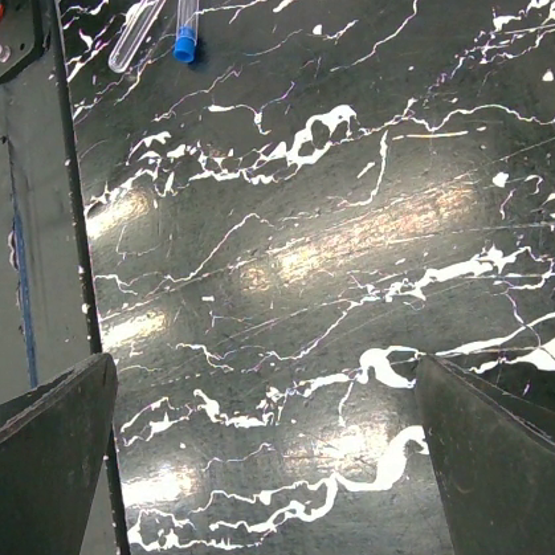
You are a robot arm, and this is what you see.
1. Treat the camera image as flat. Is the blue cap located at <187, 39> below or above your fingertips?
above
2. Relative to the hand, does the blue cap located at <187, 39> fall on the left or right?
left
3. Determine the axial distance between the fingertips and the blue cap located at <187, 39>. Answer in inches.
10.0
